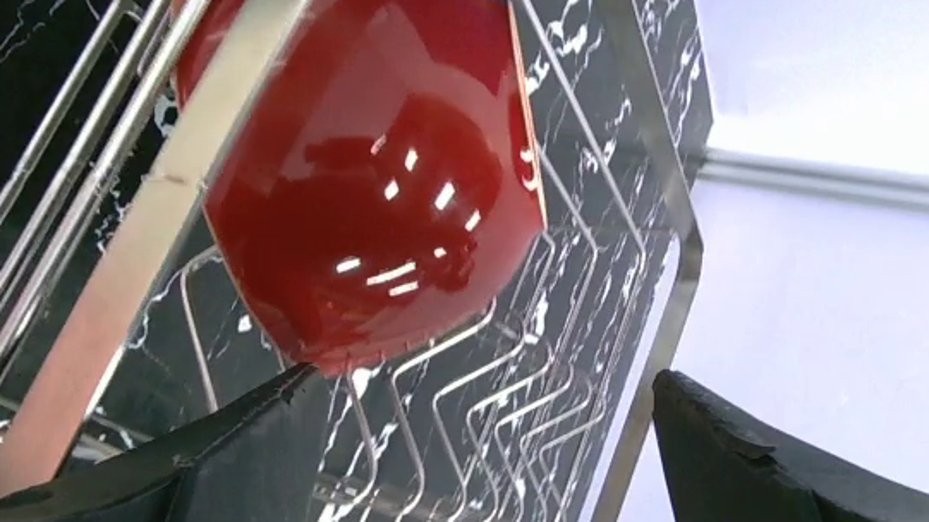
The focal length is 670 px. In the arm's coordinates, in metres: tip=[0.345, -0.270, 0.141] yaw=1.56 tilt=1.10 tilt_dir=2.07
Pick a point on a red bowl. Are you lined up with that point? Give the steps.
Red bowl: pixel (373, 206)
Spot straight below the gripper: (391, 358)
Error right in the picture ≈ -0.011 m
Error up in the picture ≈ 0.042 m
Picture right, in the arm's axes = (cos(yaw), sin(yaw)) = (cos(1.56), sin(1.56)) = (0.011, 1.000)
Picture up, in the arm's axes = (-sin(yaw), cos(yaw)) = (-1.000, 0.011)
Move = error right × picture right + error up × picture up = -0.011 × (0.011, 1.000) + 0.042 × (-1.000, 0.011) = (-0.042, -0.011) m
Target = tip + move = (0.345, -0.270) + (-0.042, -0.011) = (0.303, -0.281) m
Distance to move = √((-0.042)² + (-0.011)²) = 0.043 m
Lined up (within 0.02 m)? 0.043 ≥ 0.02, so no
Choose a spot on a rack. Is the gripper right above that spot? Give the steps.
Rack: pixel (510, 424)
Spot straight below the gripper: (391, 358)
Error right in the picture ≈ 0.243 m
Error up in the picture ≈ -0.193 m
Picture right, in the arm's axes = (cos(yaw), sin(yaw)) = (cos(1.56), sin(1.56)) = (0.011, 1.000)
Picture up, in the arm's axes = (-sin(yaw), cos(yaw)) = (-1.000, 0.011)
Move = error right × picture right + error up × picture up = 0.243 × (0.011, 1.000) + (-0.193) × (-1.000, 0.011) = (0.196, 0.241) m
Target = tip + move = (0.345, -0.270) + (0.196, 0.241) = (0.541, -0.029) m
Distance to move = √(0.196² + 0.241²) = 0.311 m
Lined up (within 0.02 m)? 0.311 ≥ 0.02, so no
